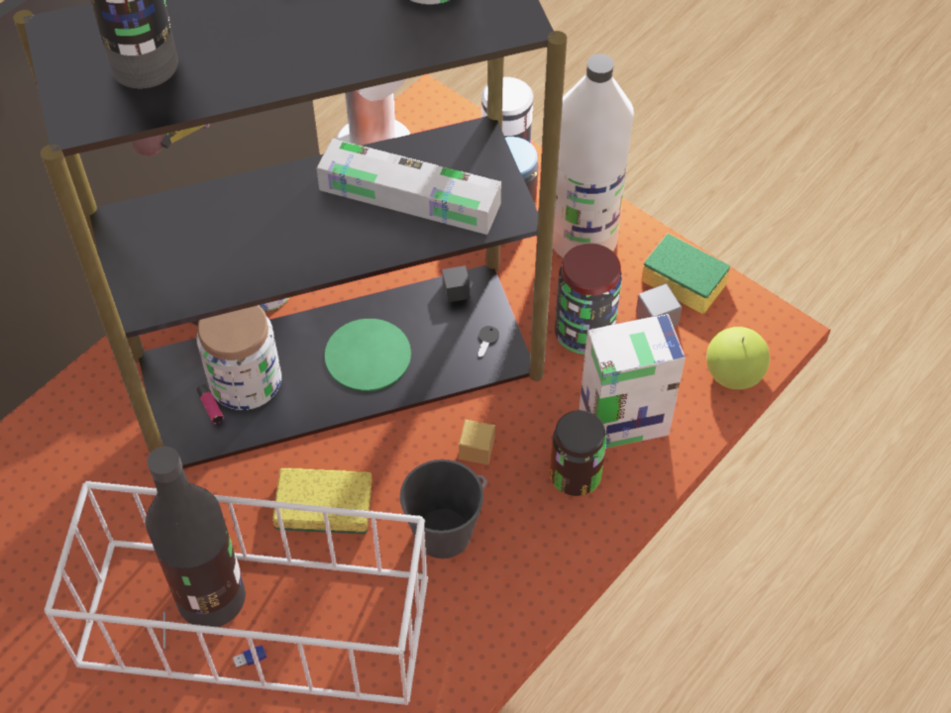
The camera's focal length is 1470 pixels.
Operator: Which one is more in the foreground, the cup at pixel x=443, y=504 or the bottle at pixel x=192, y=545?
Robot: the bottle
Operator: Is it the case that the box at pixel x=409, y=186 is closer to the camera than the sponge at pixel x=686, y=272? (Y/N)
Robot: Y
Operator: depth from camera for the point at x=474, y=47
[cm] Roughly is fine.
Robot: 132 cm
Operator: Give me the range from the camera to the point at x=559, y=251. [cm] Roughly is fine.
Robot: 189 cm
